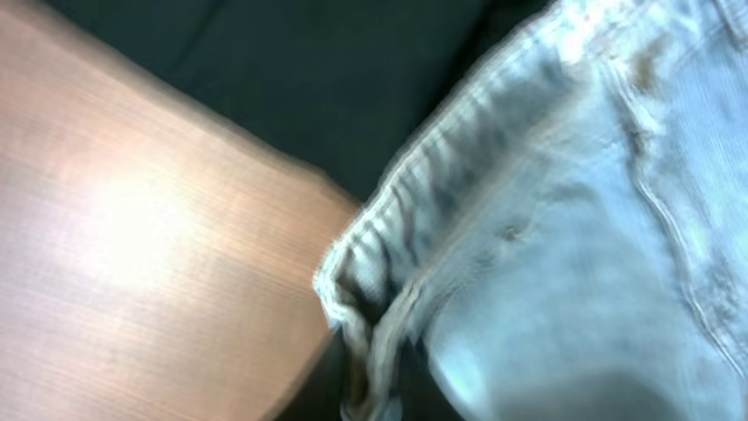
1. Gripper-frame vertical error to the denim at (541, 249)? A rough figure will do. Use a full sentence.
The gripper's vertical error to the denim at (541, 249), expressed in its own frame, is 3 centimeters down.
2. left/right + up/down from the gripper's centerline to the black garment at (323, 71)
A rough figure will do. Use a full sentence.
Lining up the fingers on the black garment at (323, 71) means moving them 2 centimeters left and 6 centimeters up.
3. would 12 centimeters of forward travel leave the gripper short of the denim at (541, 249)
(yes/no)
No
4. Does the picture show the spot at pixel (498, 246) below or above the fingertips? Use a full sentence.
In the picture, the spot at pixel (498, 246) is above the fingertips.
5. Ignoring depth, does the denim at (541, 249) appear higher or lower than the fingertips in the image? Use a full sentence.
In the image, the denim at (541, 249) appears higher than the fingertips.
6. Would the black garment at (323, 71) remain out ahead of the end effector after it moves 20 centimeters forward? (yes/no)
No
